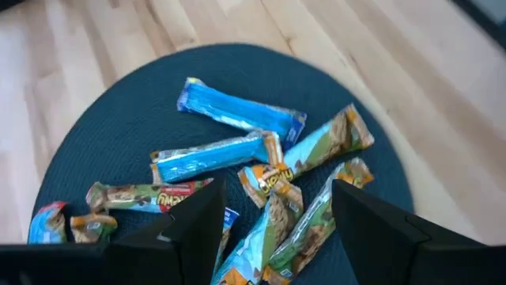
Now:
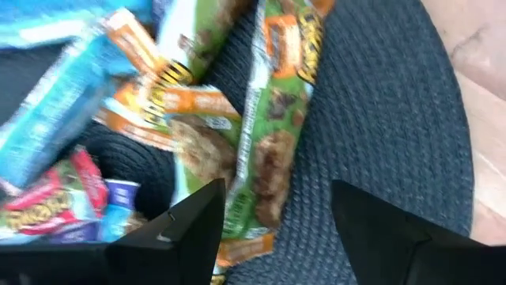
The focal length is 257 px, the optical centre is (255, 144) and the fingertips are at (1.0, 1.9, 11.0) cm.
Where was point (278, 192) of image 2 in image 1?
[309, 255]
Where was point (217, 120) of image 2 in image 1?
[293, 204]
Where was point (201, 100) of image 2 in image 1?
[291, 192]
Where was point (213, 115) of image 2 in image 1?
[293, 201]
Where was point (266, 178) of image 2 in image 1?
[308, 246]
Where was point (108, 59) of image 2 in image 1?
[259, 151]
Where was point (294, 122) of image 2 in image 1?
[333, 225]
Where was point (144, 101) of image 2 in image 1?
[265, 178]
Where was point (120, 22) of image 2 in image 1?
[271, 136]
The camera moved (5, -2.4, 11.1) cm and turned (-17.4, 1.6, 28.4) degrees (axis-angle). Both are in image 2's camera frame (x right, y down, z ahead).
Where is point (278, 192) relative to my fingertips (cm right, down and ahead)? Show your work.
Match in image 1: (309, 255)
Lens distortion: small
Without the rotation = (309, 255) rotated by (17.4, -1.6, -28.4) degrees = (324, 140)
Parallax in y = 140 - 192 = -52 px
Pixels from centre = 140 - 144 = -4 px
Depth = (focal length * move down - pixels from centre * move ahead) / parallax = (257 * (-2.4) - (-4) * 11.1) / (-52) = (-616.8 - (-44.4)) / (-52) = -572.4 / (-52) = 11.0 cm
Right of the camera = (x - centre x) * depth / focal length = (278 - 255) * 11.0 / 257 = 1.0 cm
Down from the camera = (y - centre y) * depth / focal length = (192 - 144) * 11.0 / 257 = 2.1 cm
From the fingertips = (right, down, depth) - fingertips = (1.0, 2.1, 11.0) - (1.0, 1.9, 11.0) = (0.0, 0.2, 0.0) cm
Between the fingers? yes
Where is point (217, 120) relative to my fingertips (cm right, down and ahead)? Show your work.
Match in image 1: (293, 204)
Lens distortion: small
Without the rotation = (293, 204) rotated by (17.4, -1.6, -28.4) degrees = (290, 105)
Parallax in x = 290 - 217 = 73 px
Pixels from centre = 290 - 255 = 35 px
Depth = (focal length * move right - pixels from centre * move ahead) / parallax = (257 * 5 - 35 * 11.1) / 73 = (1285 - 388.5) / 73 = 896.5 / 73 = 12.3 cm
Right of the camera = (x - centre x) * depth / focal length = (217 - 255) * 12.3 / 257 = -1.8 cm
Down from the camera = (y - centre y) * depth / focal length = (120 - 144) * 12.3 / 257 = -1.1 cm
From the fingertips = (right, down, depth) - fingertips = (-1.8, -1.1, 12.3) - (1.0, 1.9, 11.0) = (-2.8, -3.0, 1.3) cm
Between the fingers? no
